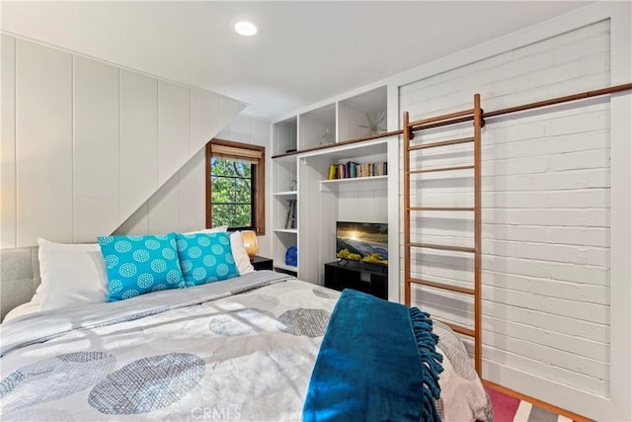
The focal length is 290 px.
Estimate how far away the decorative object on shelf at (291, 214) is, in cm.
401.2
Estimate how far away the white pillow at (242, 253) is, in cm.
234.2
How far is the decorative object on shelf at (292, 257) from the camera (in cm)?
380.1
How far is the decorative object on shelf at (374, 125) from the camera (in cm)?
335.9
